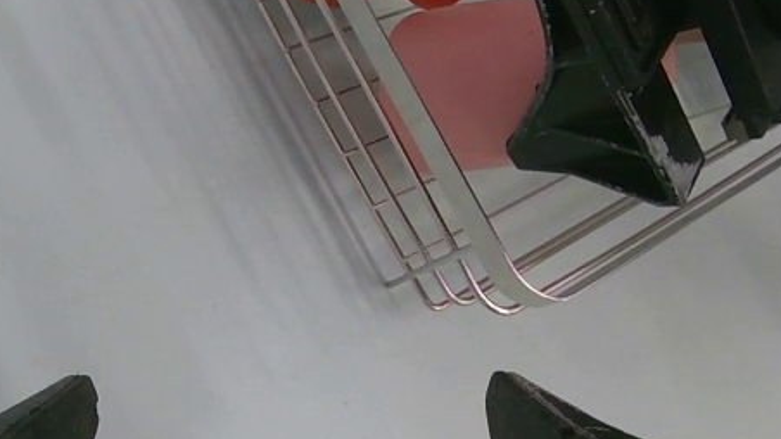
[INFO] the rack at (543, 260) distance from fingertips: 278 millimetres
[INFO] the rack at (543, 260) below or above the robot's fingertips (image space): above
